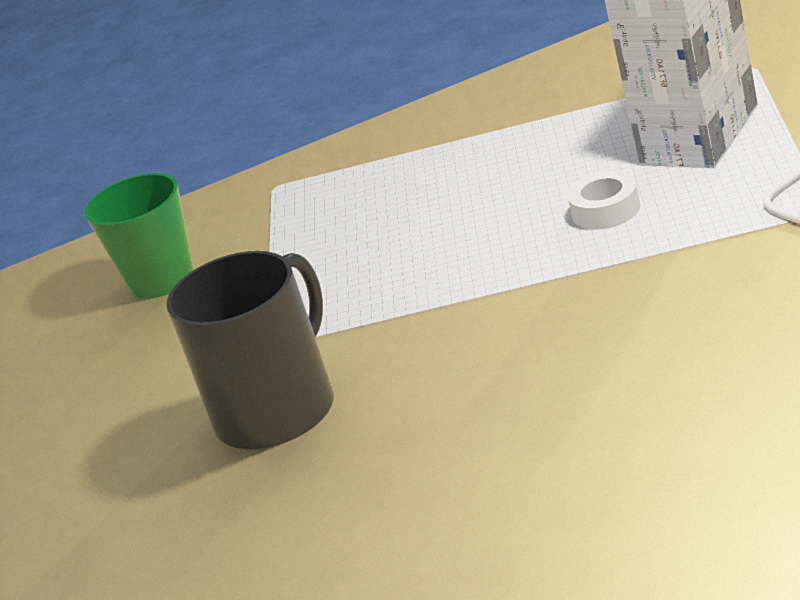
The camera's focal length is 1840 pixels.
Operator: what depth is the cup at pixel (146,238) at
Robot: 1.42 m
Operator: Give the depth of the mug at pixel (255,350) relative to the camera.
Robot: 1.20 m
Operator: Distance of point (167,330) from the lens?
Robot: 1.41 m
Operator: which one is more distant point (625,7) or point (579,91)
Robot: Point (579,91)
